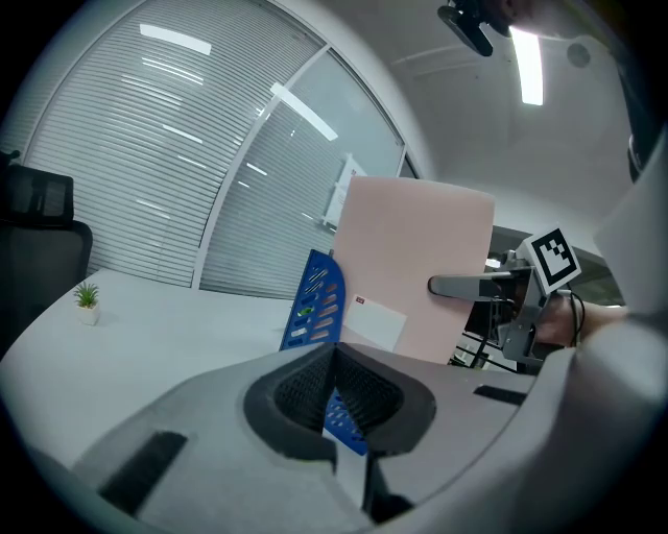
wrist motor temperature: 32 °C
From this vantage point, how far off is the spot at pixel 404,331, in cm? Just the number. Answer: 20.4
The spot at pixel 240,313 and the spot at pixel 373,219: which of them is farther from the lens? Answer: spot at pixel 240,313
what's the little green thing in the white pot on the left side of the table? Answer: It's a small potted plant.
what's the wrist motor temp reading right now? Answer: The wrist motor is at 32 °C.
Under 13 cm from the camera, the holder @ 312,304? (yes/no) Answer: no
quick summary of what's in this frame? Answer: A gripper's view of a white table with a blue slotted holder, a flat pink folder next to a second hand-held gripper, a small potted plant, and windows with blinds behind.
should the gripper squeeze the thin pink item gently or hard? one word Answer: Gently
